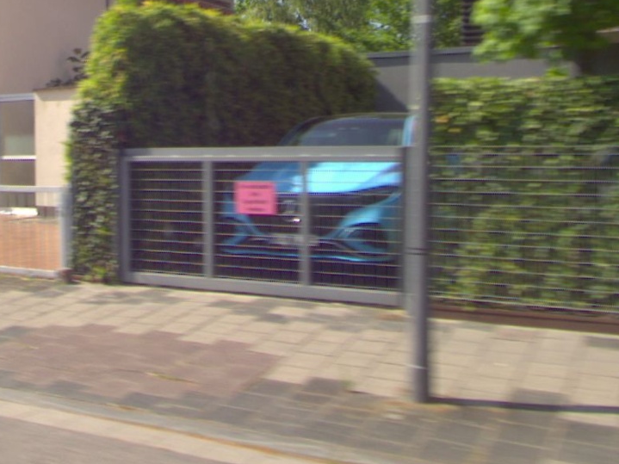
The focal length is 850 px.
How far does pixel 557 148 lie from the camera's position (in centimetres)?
697

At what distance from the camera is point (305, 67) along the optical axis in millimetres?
12509

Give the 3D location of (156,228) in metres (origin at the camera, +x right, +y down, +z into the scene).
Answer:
(-1.66, -0.03, 9.07)

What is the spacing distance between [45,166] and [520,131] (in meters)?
12.7

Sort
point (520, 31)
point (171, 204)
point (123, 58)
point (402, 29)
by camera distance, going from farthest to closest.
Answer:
1. point (402, 29)
2. point (171, 204)
3. point (123, 58)
4. point (520, 31)

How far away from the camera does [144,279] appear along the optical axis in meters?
8.64

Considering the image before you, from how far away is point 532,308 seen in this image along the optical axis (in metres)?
7.25

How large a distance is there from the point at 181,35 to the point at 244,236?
2.37m

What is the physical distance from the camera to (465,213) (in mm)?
7393

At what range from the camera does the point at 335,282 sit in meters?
8.90

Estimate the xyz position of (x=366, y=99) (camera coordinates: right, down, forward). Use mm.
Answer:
(922, -2178, 14731)

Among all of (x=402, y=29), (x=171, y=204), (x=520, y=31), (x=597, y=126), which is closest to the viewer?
(x=597, y=126)

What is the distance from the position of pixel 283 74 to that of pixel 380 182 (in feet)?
11.9

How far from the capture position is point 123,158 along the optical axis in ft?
28.2

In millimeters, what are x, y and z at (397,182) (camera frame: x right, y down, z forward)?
(831, -489, 8753)

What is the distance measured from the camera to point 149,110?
8829mm

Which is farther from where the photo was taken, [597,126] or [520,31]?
[520,31]

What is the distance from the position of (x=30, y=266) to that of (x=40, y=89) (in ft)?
35.7

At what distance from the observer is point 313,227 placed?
834 centimetres

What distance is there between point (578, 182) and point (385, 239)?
1710 millimetres

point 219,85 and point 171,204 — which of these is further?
point 219,85

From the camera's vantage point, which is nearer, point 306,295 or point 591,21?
point 591,21

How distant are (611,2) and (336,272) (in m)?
3.79
